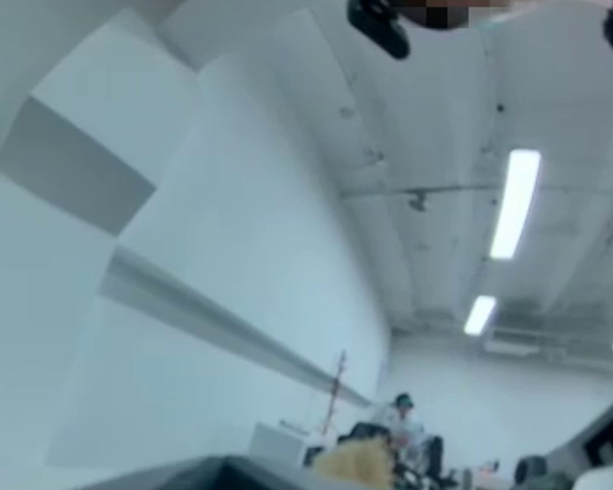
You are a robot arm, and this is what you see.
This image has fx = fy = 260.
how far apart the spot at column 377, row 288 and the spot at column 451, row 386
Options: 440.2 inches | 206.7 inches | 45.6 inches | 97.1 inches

97.1 inches

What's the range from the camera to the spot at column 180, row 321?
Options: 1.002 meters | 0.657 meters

1.002 meters

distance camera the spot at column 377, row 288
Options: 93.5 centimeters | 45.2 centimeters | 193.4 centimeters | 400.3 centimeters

400.3 centimeters

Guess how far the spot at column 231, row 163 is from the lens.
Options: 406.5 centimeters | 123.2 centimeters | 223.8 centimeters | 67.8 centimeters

123.2 centimeters

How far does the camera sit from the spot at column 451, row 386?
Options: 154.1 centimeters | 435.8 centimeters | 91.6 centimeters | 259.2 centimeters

435.8 centimeters

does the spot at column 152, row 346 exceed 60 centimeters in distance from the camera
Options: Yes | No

Yes

